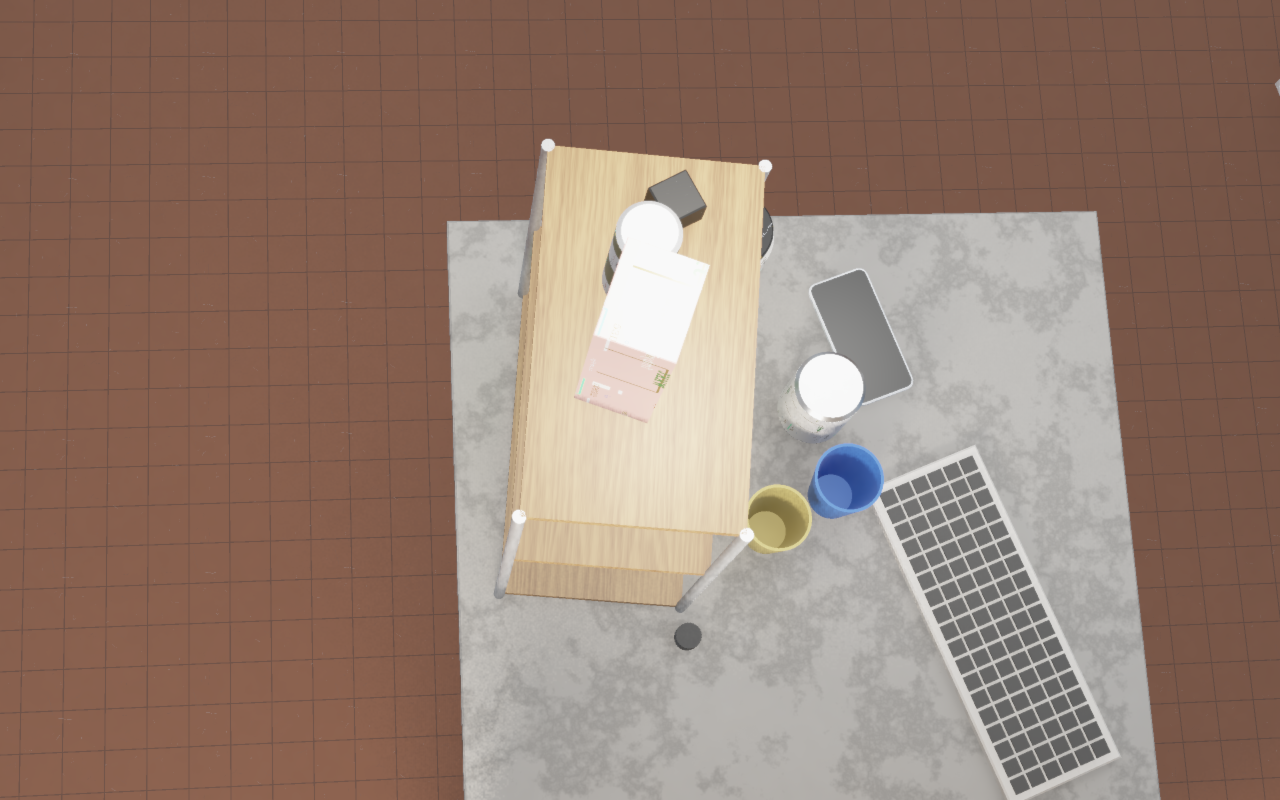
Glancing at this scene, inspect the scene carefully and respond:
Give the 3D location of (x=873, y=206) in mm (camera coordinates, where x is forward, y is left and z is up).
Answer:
(3174, -367, 304)

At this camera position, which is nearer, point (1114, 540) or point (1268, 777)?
point (1114, 540)

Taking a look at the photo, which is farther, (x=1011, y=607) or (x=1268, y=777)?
(x=1268, y=777)

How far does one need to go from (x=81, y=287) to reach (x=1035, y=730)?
1.630 metres

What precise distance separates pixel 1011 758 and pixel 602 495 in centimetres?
65.7

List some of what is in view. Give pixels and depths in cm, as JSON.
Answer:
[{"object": "can", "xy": [821, 397], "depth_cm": 204.9}, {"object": "cube", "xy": [679, 197], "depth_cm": 168.9}]

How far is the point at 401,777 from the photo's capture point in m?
2.893

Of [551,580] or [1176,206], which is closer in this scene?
[551,580]

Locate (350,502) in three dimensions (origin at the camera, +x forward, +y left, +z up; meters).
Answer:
(2.978, 0.427, -0.151)

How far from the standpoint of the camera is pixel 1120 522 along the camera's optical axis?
2166 mm

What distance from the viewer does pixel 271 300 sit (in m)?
3.037

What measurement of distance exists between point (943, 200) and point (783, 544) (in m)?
1.227

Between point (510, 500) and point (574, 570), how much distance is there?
0.323 ft

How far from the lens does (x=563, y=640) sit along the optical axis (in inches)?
81.65

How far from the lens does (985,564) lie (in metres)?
2.125

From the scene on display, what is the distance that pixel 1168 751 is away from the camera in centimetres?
301.9

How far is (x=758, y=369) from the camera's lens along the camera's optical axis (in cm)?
216.4

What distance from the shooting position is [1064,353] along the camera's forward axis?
2.205 metres
